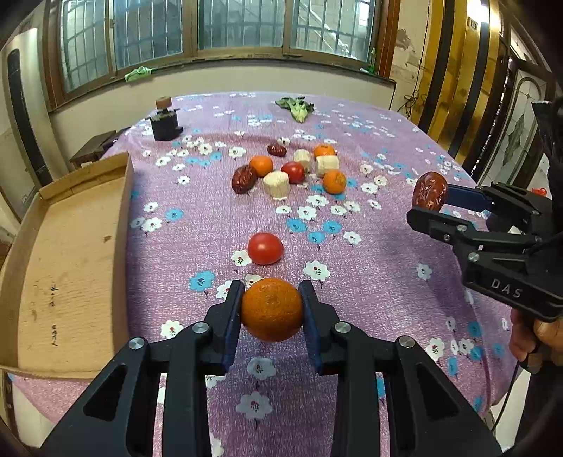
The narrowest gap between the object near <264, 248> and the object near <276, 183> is 3.2 in.
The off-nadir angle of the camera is 42 deg.
